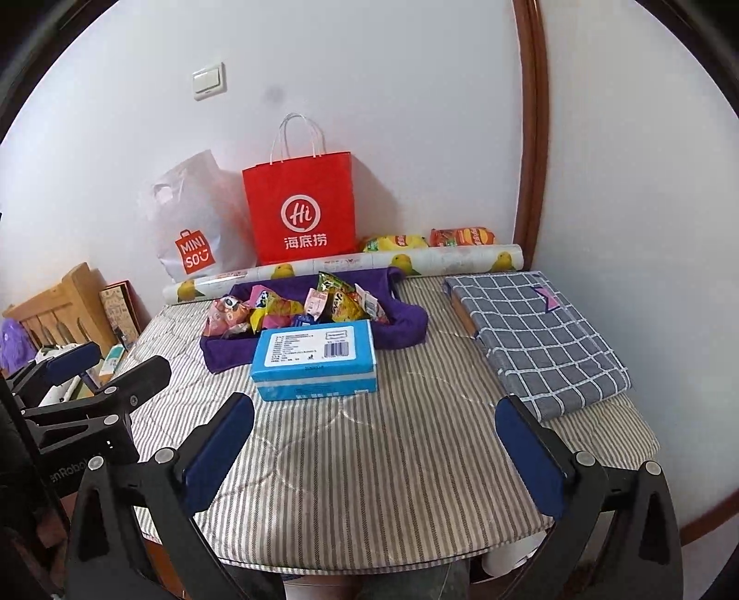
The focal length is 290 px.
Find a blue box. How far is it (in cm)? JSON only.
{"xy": [317, 361], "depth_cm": 33.0}
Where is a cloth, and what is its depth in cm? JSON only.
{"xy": [545, 353], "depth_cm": 36.5}
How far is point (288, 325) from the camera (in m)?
0.458
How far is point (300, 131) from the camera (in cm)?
54.2
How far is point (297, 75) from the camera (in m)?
0.455
